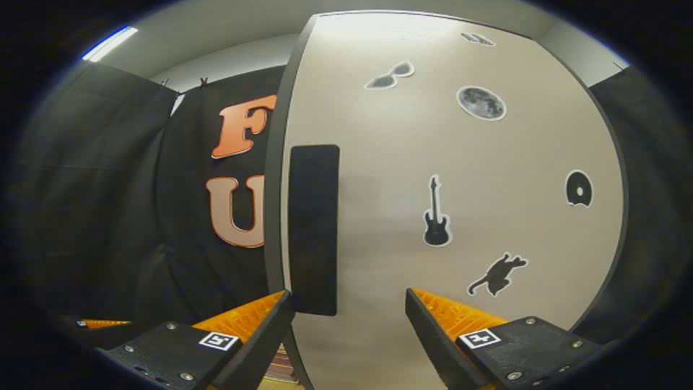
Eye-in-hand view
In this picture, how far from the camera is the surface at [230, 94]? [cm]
approx. 75.9 cm

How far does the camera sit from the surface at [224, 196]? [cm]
approx. 73.3 cm

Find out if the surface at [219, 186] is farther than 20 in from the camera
yes

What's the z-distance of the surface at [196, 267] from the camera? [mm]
approx. 710 mm

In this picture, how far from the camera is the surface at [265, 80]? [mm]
approx. 802 mm

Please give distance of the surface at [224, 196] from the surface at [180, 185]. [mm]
approx. 235 mm

